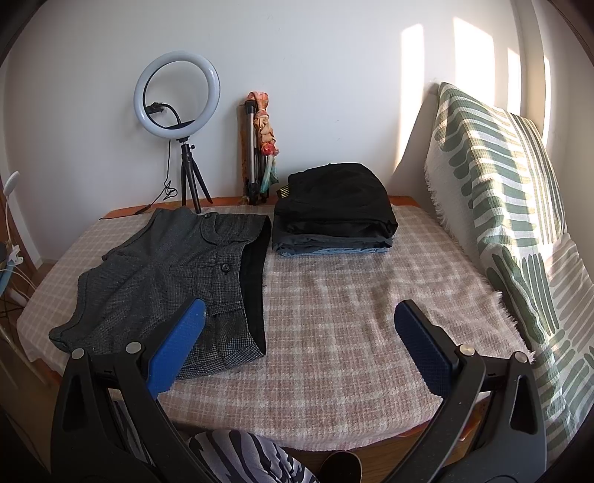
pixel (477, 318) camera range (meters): 0.290
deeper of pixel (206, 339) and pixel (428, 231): pixel (428, 231)
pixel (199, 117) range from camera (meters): 0.507
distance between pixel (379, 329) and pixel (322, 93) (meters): 0.597
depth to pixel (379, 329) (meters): 0.307
